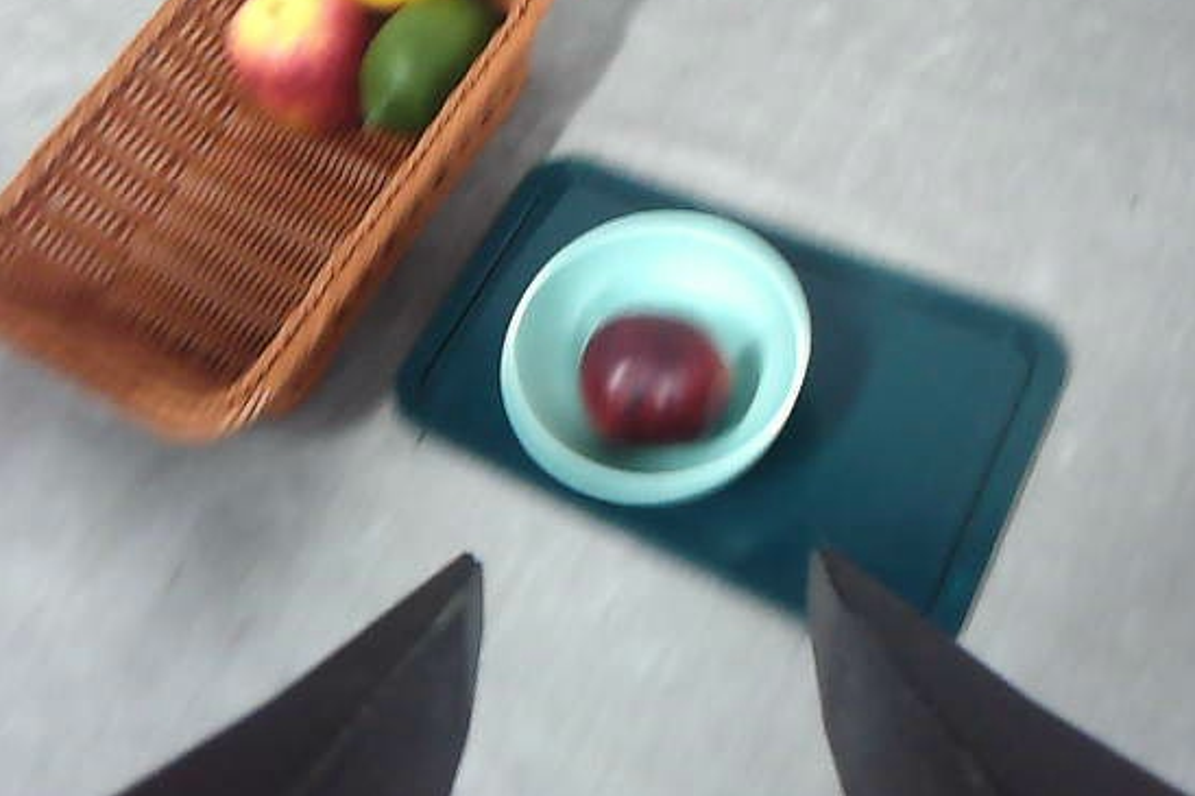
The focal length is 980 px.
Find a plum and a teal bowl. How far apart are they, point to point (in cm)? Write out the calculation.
Plum: at (653, 378), depth ≈ 37.7 cm
Teal bowl: at (557, 304), depth ≈ 41.3 cm
Gap in the image plane ≈ 5.0 cm
Depth gap = 41.3 − 37.7 = 3.6 cm
Distance = √(gap in the image plane² + depth gap²) = √(5.0² + 3.6²) = 6.2 cm
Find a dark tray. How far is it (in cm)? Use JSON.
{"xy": [932, 415], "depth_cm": 41.2}
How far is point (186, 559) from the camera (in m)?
0.442
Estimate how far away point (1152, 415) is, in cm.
40.1
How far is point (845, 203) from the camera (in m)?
0.466
